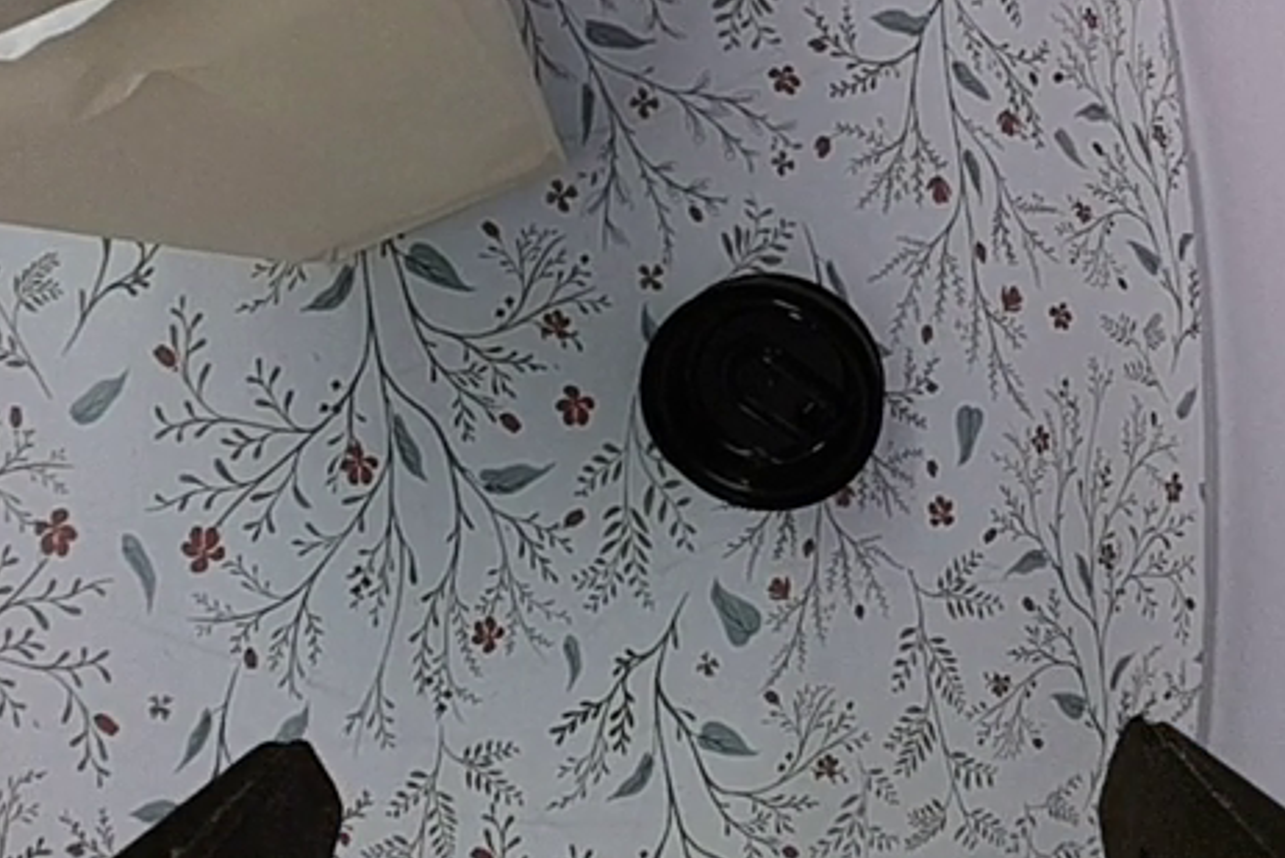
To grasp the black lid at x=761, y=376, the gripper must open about 3.6 inches.
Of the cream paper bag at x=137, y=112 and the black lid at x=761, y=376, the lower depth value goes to the cream paper bag.
